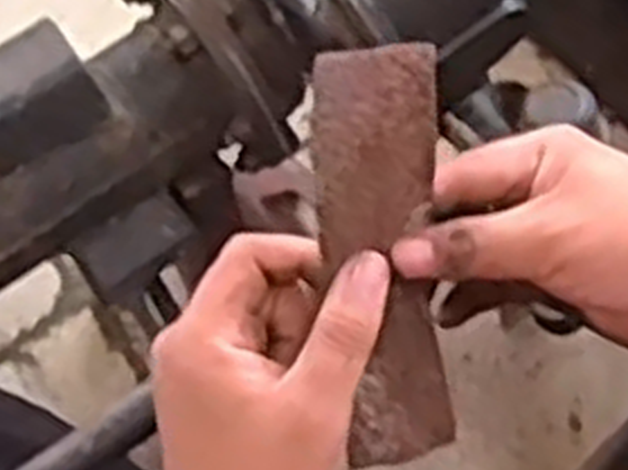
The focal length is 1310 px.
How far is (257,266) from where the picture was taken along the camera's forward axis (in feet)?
1.703

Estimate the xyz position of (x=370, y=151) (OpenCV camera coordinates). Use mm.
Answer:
(21, -31, 491)

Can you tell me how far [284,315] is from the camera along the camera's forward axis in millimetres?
532

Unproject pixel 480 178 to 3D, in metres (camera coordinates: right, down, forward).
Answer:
(0.065, -0.022, 0.512)

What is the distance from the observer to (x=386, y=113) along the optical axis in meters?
0.489

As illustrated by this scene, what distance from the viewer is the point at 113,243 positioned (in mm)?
714

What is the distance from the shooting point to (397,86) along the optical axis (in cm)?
48.7

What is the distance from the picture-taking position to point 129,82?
681mm

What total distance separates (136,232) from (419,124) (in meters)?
0.266

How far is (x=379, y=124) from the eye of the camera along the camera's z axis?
0.490m

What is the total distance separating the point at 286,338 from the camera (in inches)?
20.93

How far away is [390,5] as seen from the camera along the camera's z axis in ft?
2.150

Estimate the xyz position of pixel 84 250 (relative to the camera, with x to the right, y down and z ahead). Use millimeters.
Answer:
(-117, 8, 711)
